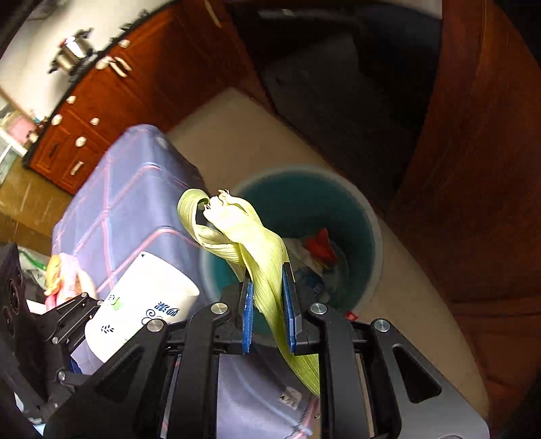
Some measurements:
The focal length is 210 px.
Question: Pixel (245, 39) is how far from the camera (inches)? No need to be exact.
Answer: The distance from the camera to pixel (245, 39) is 17 in.

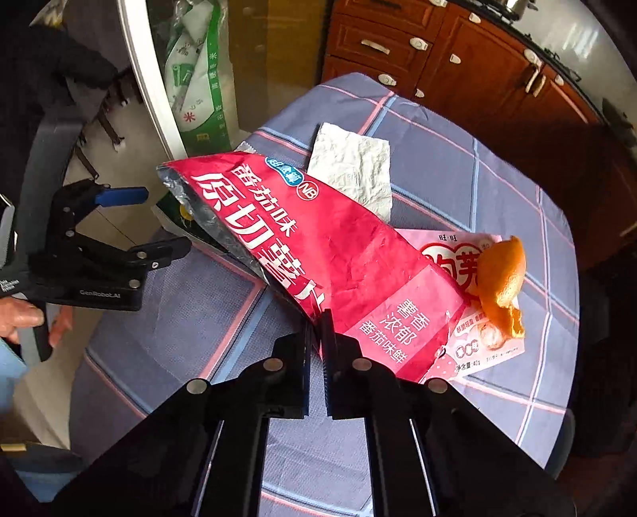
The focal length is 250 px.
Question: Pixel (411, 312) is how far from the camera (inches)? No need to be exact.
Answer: The distance from the camera to pixel (411, 312) is 5 in.

